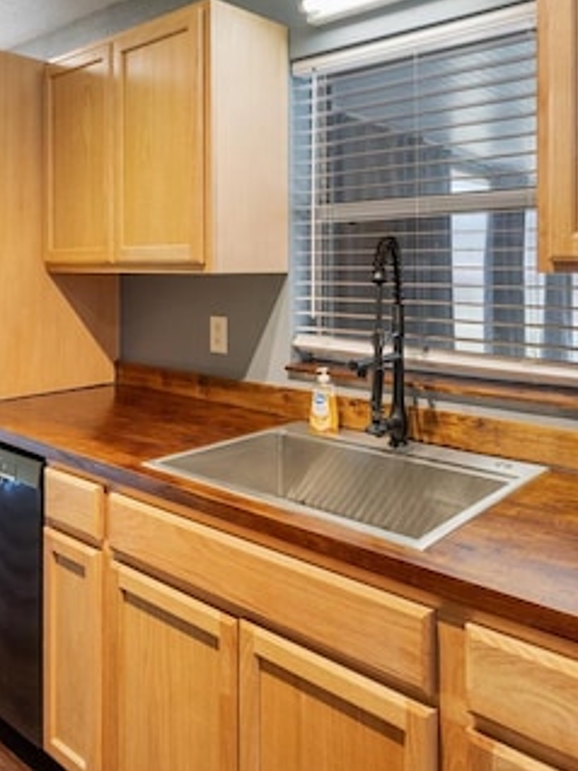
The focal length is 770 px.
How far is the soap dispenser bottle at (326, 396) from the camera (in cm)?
203.7
